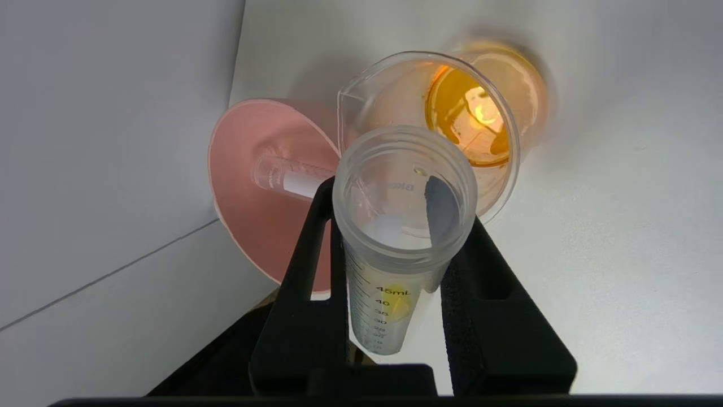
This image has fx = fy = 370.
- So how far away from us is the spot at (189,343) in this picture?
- 25.4 inches.
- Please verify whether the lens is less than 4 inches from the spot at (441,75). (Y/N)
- N.
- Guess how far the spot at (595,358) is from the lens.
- 10.2 inches.
